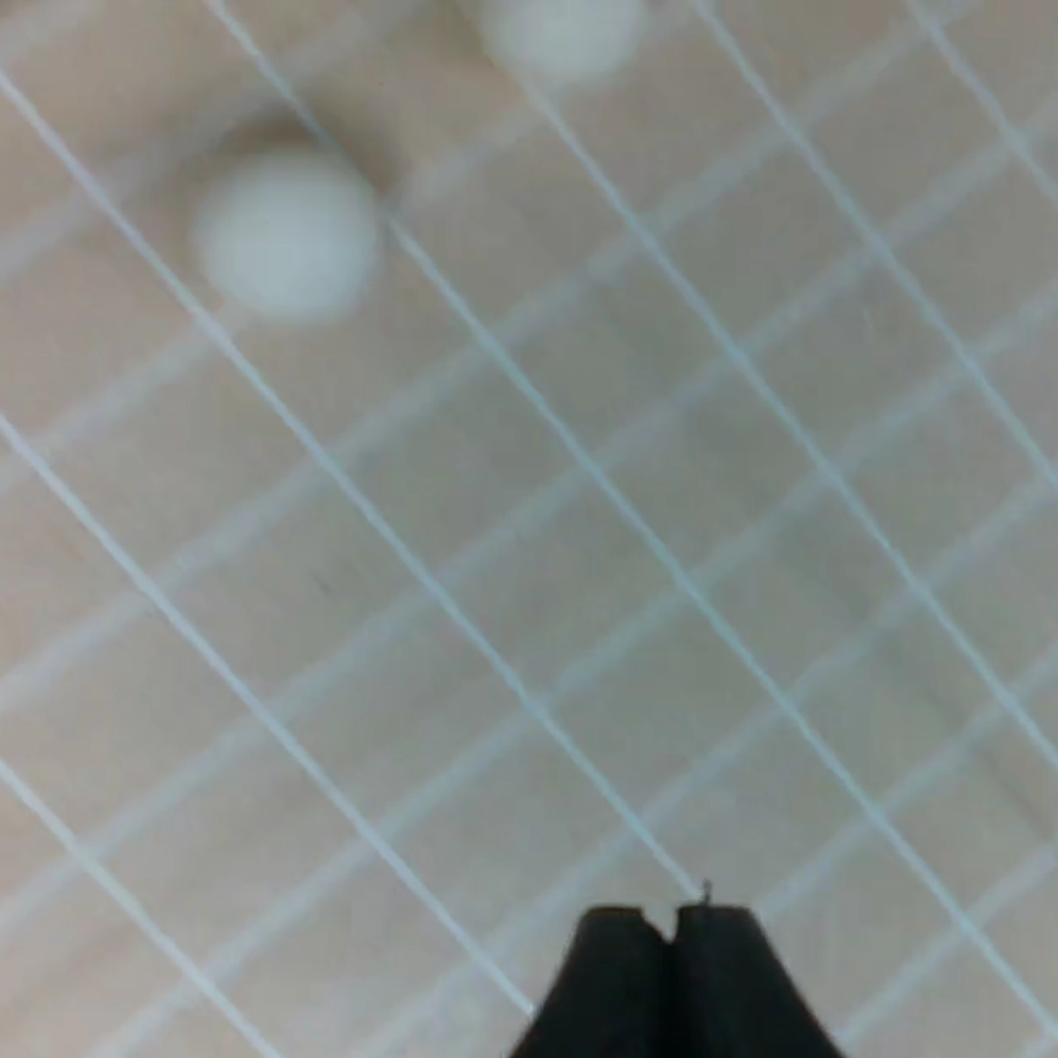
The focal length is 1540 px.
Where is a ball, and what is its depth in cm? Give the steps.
Location: (287, 225)
Edge pixels: (192, 236), (381, 236)
Apparent size = 381 − 192 = 189 px
Actual size ≈ 4.2 cm
Distance = focal length × actual size ÷ apparent size = 1540 × 4.2 ÷ 189 = 34.2 cm
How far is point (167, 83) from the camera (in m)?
0.353
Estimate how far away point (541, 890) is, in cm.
36.6
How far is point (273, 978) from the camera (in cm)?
34.8
